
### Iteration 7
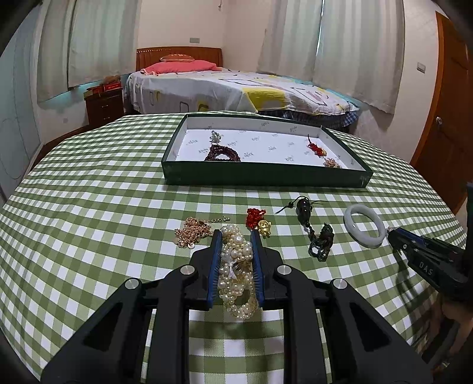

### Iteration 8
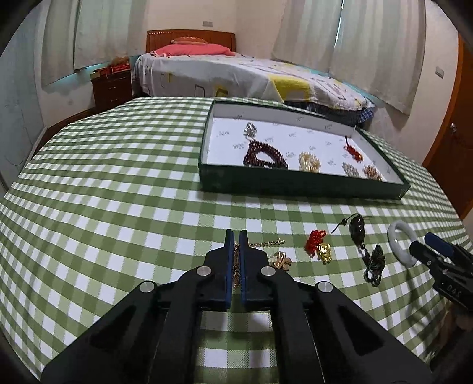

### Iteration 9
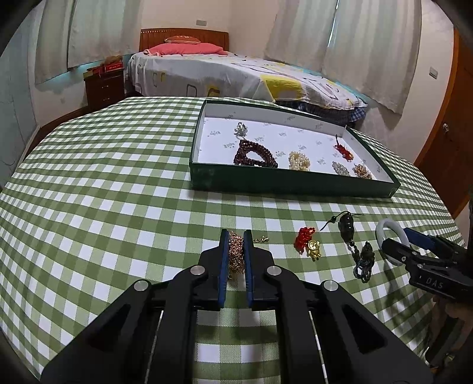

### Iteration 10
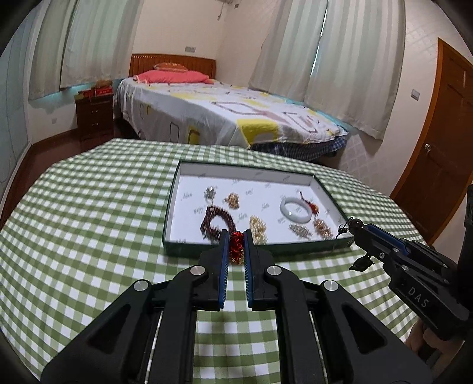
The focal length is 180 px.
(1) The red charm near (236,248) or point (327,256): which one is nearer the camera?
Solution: The red charm near (236,248).
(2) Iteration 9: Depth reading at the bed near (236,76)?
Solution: 54.4 cm.
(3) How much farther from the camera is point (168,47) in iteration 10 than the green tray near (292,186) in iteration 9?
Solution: 160.0 cm.
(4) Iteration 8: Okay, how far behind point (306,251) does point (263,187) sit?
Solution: 3.7 cm.
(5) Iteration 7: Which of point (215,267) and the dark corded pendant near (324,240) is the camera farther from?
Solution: The dark corded pendant near (324,240).
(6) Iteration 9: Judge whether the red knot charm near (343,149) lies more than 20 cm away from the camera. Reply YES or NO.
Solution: YES.
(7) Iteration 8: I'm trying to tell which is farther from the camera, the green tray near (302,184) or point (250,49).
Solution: Point (250,49).
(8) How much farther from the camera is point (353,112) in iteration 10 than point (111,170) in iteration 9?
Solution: 113.9 cm.
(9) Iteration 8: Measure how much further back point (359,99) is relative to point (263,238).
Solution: 90.3 cm.
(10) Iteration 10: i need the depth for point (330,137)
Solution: 123.6 cm.
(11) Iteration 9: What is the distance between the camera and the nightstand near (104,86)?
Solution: 127.7 cm.
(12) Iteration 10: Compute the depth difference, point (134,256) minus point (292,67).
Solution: -134.4 cm.
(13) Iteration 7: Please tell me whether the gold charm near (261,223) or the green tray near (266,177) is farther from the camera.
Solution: The green tray.
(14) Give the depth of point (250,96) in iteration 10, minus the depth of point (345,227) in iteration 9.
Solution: 117.8 cm.
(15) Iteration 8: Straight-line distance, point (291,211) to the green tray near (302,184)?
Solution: 3.0 cm.
